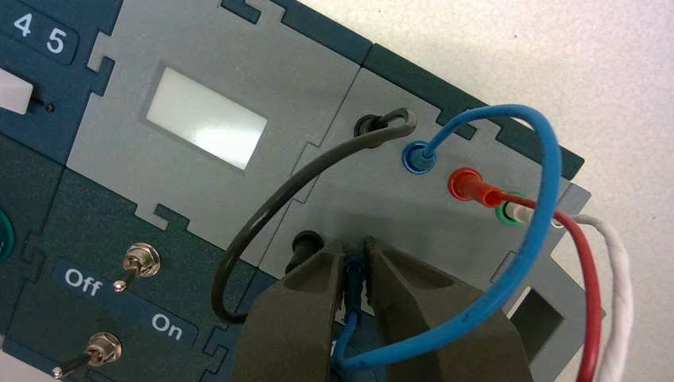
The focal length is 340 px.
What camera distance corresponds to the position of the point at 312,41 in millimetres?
135

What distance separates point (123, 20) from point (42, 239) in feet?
0.357

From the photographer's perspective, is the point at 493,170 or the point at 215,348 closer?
the point at 493,170

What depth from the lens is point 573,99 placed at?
0.211 m

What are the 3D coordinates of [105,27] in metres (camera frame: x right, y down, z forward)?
(-0.095, -0.068, 0.139)

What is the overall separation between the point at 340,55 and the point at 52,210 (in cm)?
14.9

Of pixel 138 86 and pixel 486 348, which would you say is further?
pixel 138 86

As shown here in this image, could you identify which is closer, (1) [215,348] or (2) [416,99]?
(2) [416,99]

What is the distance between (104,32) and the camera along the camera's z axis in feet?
0.459

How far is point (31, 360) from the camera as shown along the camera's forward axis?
17.3cm

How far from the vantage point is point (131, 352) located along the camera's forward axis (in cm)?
16.7

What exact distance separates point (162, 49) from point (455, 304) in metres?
0.144

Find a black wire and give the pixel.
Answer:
(263, 216)

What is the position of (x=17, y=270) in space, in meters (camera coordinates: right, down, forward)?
(-0.154, 0.039, 0.163)

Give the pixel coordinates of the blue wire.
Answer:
(535,239)

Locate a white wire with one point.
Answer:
(621, 278)

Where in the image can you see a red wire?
(584, 263)

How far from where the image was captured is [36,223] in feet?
0.516

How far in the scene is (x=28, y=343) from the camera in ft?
0.560

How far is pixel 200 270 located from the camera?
156 millimetres

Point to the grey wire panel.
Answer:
(334, 200)

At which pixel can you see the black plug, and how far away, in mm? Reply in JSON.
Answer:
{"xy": [306, 241], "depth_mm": 142}

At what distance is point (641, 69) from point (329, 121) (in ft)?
0.674
